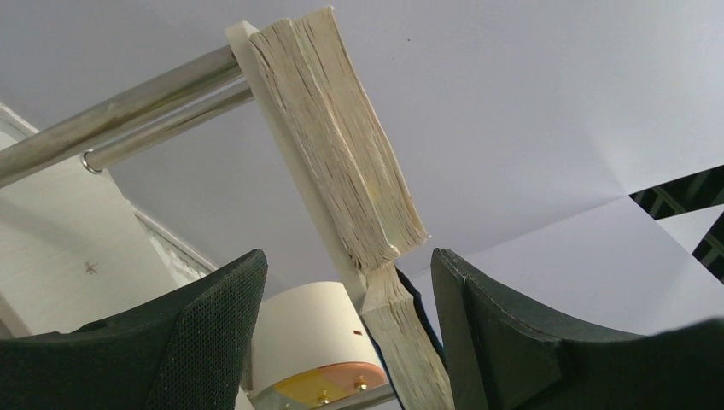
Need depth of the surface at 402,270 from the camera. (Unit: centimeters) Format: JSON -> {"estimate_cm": 95.5}
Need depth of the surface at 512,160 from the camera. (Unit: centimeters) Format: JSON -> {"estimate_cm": 72.7}
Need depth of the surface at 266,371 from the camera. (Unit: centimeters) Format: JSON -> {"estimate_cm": 63.7}
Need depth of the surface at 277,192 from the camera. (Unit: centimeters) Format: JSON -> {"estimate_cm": 66.7}
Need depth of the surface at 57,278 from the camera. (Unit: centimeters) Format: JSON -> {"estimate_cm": 35.8}
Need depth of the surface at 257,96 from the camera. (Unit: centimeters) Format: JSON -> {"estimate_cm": 26.7}
